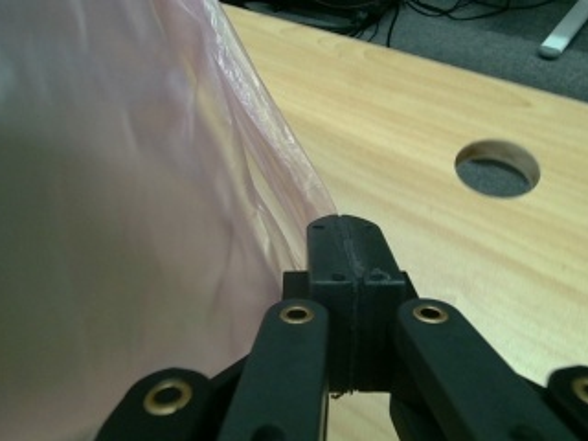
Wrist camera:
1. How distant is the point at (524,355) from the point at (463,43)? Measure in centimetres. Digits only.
147.6
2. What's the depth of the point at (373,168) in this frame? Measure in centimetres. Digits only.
25.8
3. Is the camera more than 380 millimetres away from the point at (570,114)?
No.
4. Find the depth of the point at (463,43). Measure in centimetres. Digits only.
138.5
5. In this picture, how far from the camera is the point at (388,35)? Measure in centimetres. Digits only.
147.2
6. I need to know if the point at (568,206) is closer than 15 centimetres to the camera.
No.
